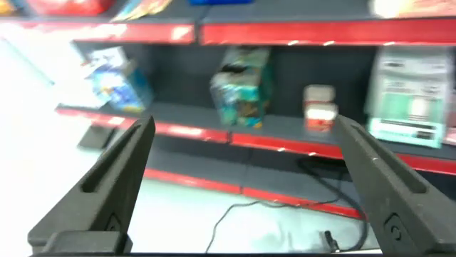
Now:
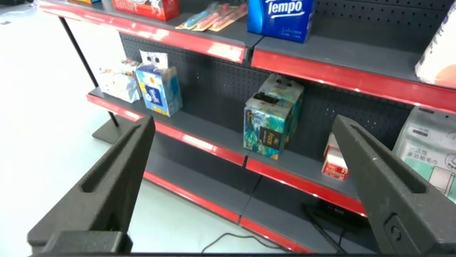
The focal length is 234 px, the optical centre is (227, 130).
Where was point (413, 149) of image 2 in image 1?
[390, 84]
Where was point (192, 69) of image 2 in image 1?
[152, 54]
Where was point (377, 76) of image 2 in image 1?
[336, 23]
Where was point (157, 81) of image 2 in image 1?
[119, 78]
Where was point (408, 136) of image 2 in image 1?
[383, 72]
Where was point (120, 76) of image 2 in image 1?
[82, 82]
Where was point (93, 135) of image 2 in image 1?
[79, 144]
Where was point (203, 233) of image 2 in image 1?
[211, 210]
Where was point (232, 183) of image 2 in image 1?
[226, 157]
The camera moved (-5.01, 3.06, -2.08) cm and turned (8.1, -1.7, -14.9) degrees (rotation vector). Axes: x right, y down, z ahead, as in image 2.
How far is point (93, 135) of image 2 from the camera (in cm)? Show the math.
Match in image 1: (79, 144)
Lens distortion: small
Without the rotation = (79, 144) rotated by (-8.1, 1.7, 14.9) degrees = (85, 139)
Shift in x = 85 - 93 = -8 px, too small to triangulate
Depth by eye ≈ 150.0 cm
